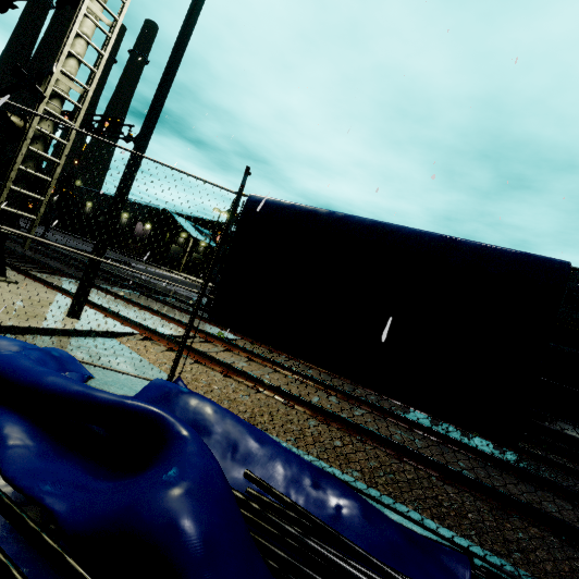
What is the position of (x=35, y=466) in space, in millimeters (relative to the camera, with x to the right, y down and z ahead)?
(-1831, 1268, 2646)

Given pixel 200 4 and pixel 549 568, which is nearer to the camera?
pixel 549 568

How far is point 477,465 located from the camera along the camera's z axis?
642cm

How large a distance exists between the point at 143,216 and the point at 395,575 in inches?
2253

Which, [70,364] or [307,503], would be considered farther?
[70,364]

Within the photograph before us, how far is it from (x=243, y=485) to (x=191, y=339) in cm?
634

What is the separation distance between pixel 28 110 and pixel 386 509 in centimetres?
676

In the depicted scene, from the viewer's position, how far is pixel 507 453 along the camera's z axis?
8.24 metres

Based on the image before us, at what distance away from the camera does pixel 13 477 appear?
245 cm

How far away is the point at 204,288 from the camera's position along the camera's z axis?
514 centimetres

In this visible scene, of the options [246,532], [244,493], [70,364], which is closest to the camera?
[246,532]

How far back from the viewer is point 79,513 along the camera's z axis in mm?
2209

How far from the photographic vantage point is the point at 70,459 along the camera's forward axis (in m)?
2.90

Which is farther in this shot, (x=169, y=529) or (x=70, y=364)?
(x=70, y=364)

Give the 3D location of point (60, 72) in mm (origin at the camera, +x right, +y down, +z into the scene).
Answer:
(-5281, -5030, 7961)

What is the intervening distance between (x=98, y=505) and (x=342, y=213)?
3.70 meters

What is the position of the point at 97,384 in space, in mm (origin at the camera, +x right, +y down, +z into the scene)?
(-2559, 1256, 4810)

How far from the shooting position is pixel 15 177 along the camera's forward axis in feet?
26.0

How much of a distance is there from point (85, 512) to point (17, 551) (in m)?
0.38

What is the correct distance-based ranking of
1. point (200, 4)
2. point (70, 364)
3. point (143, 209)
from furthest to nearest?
point (143, 209) > point (200, 4) > point (70, 364)

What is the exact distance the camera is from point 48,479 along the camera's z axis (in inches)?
98.8

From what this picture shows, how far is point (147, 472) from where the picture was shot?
2.72m

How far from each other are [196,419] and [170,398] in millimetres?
463
